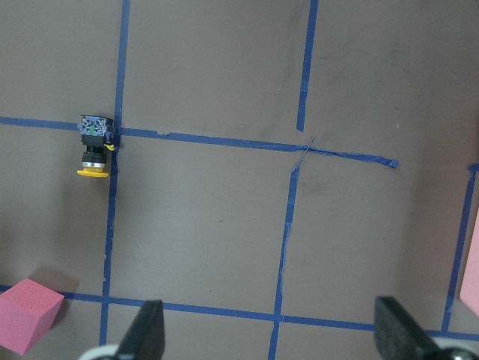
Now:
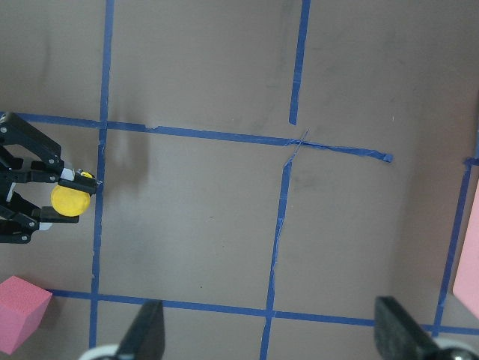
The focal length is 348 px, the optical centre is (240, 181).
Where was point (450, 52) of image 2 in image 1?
[453, 61]
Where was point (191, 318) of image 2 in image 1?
[200, 322]
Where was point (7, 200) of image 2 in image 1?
moved
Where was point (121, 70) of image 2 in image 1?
[135, 79]
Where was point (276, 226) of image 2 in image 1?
[284, 231]
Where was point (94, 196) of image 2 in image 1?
[107, 200]
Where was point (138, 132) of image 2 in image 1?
[151, 138]
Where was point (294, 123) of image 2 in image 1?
[301, 130]
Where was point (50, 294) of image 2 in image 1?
[62, 296]
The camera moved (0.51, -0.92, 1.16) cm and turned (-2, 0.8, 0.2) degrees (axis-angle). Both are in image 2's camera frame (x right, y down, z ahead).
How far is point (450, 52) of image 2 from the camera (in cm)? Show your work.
In image 1: (453, 61)
Lens distortion: small
Corrected for the turn = (453, 61) rotated by (2, -0.8, -0.2) degrees = (449, 48)
Disparity in y = 48 - 52 = -4 px, too small to triangulate
Estimated depth ≈ 43.3 cm
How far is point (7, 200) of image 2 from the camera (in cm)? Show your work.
In image 1: it moved, so can't triangulate
Estimated depth ≈ 33.9 cm
